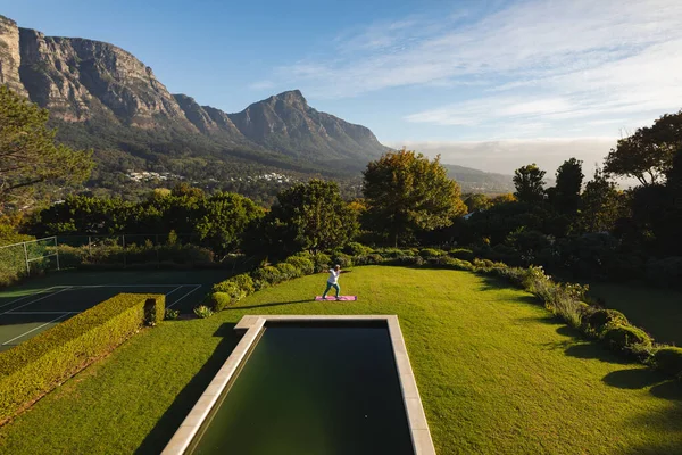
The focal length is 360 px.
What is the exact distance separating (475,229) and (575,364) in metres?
19.6

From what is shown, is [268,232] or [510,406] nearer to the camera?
[510,406]

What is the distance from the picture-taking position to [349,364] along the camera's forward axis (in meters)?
9.14

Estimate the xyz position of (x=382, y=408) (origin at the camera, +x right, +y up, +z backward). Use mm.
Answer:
(821, -3588, -7172)

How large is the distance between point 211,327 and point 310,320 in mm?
3237

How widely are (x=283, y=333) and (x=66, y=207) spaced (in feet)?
110

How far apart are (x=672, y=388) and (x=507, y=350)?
10.7 ft

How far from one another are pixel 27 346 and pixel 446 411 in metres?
9.50

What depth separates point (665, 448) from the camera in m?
5.89

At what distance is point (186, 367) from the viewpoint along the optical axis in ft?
29.8

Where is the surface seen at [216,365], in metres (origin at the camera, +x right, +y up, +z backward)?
(-3.15, -3.50, -9.18)

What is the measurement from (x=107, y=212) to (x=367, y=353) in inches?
1324

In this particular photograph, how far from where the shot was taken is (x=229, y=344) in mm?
10500

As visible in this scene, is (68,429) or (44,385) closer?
(68,429)

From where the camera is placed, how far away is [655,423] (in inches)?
259

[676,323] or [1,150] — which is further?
[1,150]

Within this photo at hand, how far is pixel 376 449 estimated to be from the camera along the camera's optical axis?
19.7 feet

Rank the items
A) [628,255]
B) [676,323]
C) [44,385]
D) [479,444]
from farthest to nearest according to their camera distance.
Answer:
[628,255]
[676,323]
[44,385]
[479,444]

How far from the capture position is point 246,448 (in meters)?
6.11

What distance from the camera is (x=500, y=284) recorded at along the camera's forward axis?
1648 cm

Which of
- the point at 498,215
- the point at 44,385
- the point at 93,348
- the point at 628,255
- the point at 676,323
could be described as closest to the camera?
the point at 44,385

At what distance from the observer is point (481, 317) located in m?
12.1

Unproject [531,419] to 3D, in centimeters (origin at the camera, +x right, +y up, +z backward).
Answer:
(352, -354, -670)
